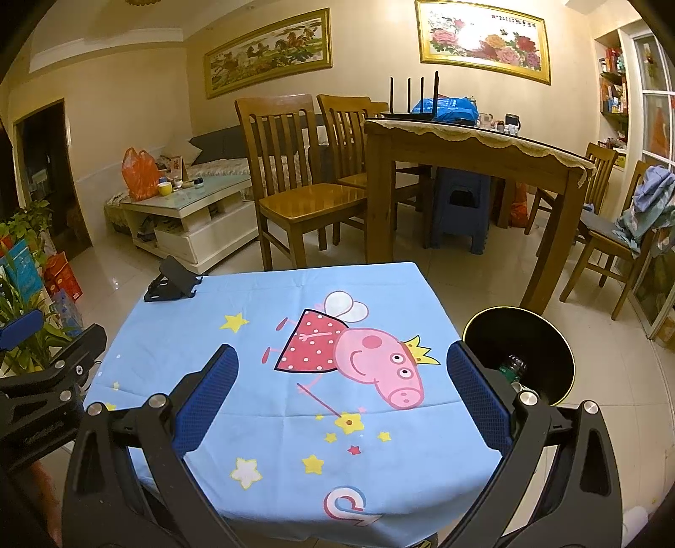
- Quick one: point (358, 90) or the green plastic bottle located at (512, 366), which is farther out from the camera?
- Point (358, 90)
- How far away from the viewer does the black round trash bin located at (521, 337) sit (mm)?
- About 443 mm
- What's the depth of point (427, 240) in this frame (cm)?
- About 153.7 cm
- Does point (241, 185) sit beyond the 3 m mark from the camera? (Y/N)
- N
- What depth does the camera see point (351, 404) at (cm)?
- About 28.2 cm
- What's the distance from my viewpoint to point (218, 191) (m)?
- About 1.314 m
